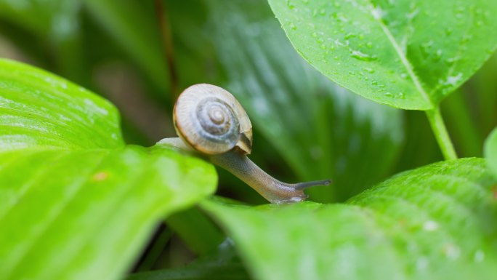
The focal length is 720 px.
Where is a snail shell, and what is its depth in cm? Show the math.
Pixel: (212, 121)
Edge pixels: (178, 99), (251, 145)
Size in the image = sqrt((251 - 178)^2 + (145 - 99)^2) = 86 px
Actual size ≈ 1.6 cm
Depth = focal length * actual size / size in the image = 720 * 1.6 / 86 = 13.4 cm
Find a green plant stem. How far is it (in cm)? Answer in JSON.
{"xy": [441, 133], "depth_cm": 12.5}
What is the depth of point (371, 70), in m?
0.122
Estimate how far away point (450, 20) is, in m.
0.121
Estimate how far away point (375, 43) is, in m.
0.123
